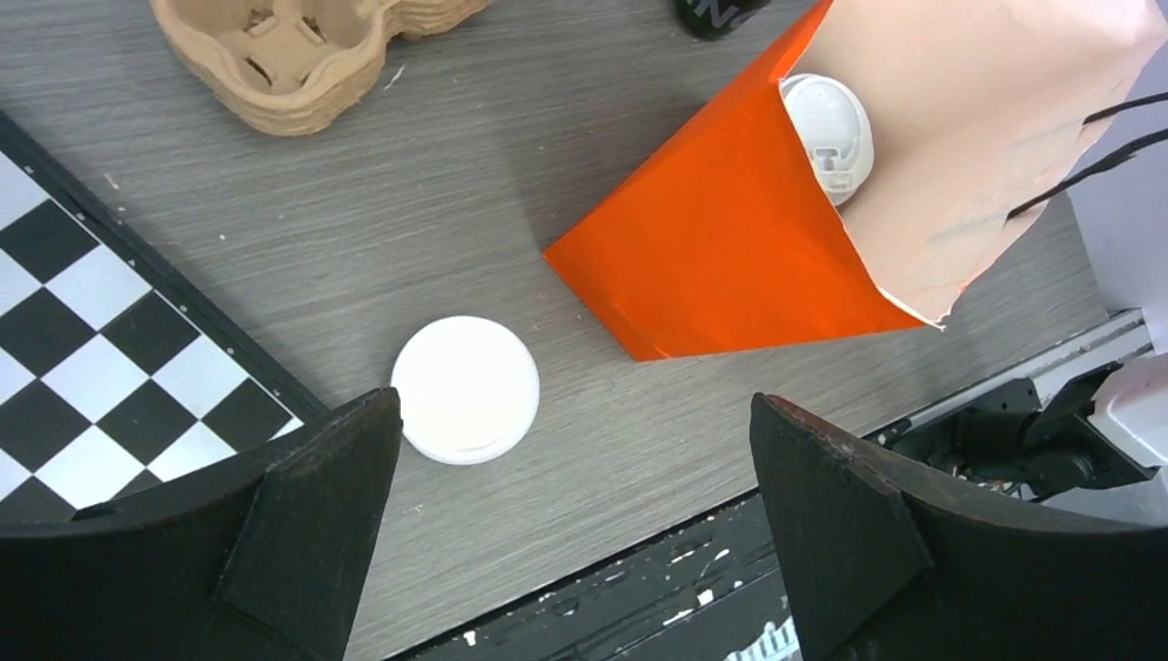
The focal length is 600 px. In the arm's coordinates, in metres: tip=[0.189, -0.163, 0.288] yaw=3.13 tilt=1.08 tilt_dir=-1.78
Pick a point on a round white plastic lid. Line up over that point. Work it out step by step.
Round white plastic lid: at (464, 379)
Where the gripper would land: (448, 425)
Offset right in the image: about 0.009 m
Offset up in the image: about 0.029 m
Image right, in the arm's axes = (cos(yaw), sin(yaw)) = (cos(3.13), sin(3.13)) = (-1.000, 0.012)
Image up, in the arm's axes = (-sin(yaw), cos(yaw)) = (-0.012, -1.000)
Move = offset right * image right + offset up * image up = 0.009 * (-1.000, 0.012) + 0.029 * (-0.012, -1.000) = (-0.009, -0.029) m
Target = tip + move = (0.189, -0.163) + (-0.009, -0.029) = (0.180, -0.192) m
Distance to move = sqrt((-0.009)^2 + (-0.029)^2) = 0.030 m
Lined up before moving (within 0.02 m)? 0.030 >= 0.02, so no
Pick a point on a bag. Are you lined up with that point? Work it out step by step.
Bag: at (715, 262)
Where the gripper would land: (448, 425)
Offset right in the image: about 0.105 m
Offset up in the image: about 0.075 m
Image right, in the arm's axes = (cos(yaw), sin(yaw)) = (cos(3.13), sin(3.13)) = (-1.000, 0.012)
Image up, in the arm's axes = (-sin(yaw), cos(yaw)) = (-0.012, -1.000)
Move = offset right * image right + offset up * image up = 0.105 * (-1.000, 0.012) + 0.075 * (-0.012, -1.000) = (-0.106, -0.074) m
Target = tip + move = (0.189, -0.163) + (-0.106, -0.074) = (0.083, -0.237) m
Distance to move = sqrt((-0.106)^2 + (-0.074)^2) = 0.129 m
Lined up (within 0.02 m)? 0.129 >= 0.02, so no
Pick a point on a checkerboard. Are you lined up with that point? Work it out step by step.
Checkerboard: at (135, 402)
Where the gripper would land: (448, 425)
Offset right in the image: about -0.171 m
Offset up in the image: about 0.012 m
Image right, in the arm's axes = (cos(yaw), sin(yaw)) = (cos(3.13), sin(3.13)) = (-1.000, 0.012)
Image up, in the arm's axes = (-sin(yaw), cos(yaw)) = (-0.012, -1.000)
Move = offset right * image right + offset up * image up = -0.171 * (-1.000, 0.012) + 0.012 * (-0.012, -1.000) = (0.171, -0.014) m
Target = tip + move = (0.189, -0.163) + (0.171, -0.014) = (0.360, -0.177) m
Distance to move = sqrt(0.171^2 + (-0.014)^2) = 0.172 m
Lined up (within 0.02 m)? 0.172 >= 0.02, so no
